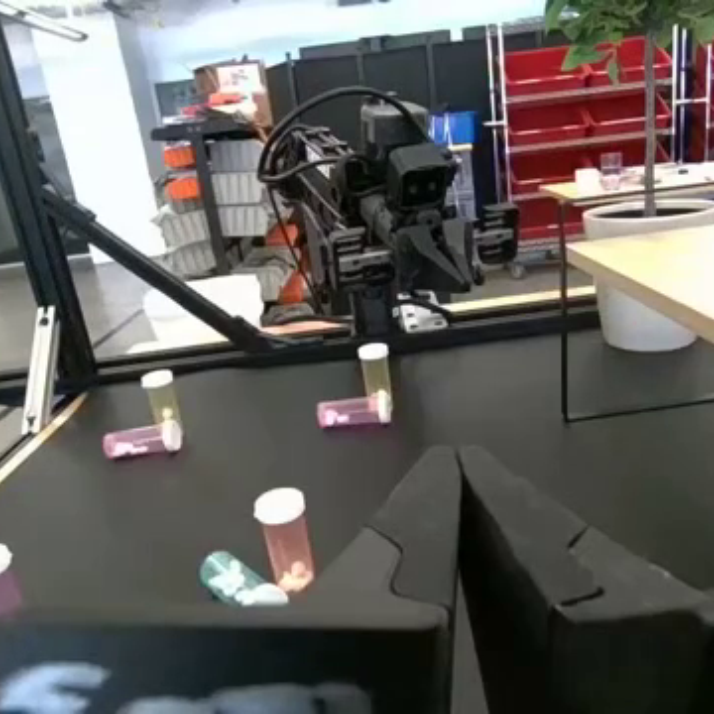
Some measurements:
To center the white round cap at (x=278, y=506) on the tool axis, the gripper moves 0.072 meters left and 0.143 meters down.
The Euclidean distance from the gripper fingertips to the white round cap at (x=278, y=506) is 0.260 meters.
